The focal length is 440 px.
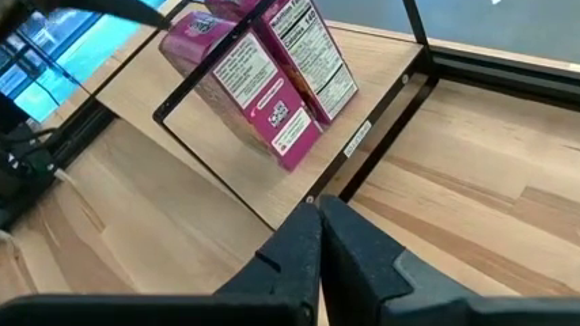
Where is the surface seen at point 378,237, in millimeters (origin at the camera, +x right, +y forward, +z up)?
(16, 82, -13)

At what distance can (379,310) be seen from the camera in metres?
0.061

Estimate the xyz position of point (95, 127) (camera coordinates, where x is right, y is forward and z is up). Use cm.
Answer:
(-28.2, 62.7, 5.2)

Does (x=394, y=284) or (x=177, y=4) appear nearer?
(x=394, y=284)

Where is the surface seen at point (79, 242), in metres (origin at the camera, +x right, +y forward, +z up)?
(-0.242, 0.502, -0.091)

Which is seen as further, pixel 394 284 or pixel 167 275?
pixel 167 275

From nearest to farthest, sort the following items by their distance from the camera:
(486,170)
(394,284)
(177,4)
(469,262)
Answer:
(394,284) → (469,262) → (486,170) → (177,4)

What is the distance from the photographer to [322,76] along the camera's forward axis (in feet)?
1.084

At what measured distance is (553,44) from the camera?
1409mm

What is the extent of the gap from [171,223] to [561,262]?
1.097 ft

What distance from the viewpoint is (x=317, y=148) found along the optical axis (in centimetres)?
35.4

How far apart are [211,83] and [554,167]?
241 millimetres

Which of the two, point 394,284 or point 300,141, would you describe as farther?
point 300,141

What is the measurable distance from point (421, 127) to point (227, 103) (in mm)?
171

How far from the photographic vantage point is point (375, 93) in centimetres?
36.0

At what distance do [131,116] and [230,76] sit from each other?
0.289 metres

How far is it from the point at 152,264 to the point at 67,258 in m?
0.136

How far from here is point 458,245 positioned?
0.308 m

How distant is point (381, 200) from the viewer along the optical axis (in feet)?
1.167

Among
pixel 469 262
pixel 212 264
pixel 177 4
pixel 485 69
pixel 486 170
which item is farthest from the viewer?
pixel 177 4

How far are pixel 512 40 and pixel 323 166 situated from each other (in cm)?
142.3

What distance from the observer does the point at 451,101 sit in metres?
0.378

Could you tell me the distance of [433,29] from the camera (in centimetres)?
169.9
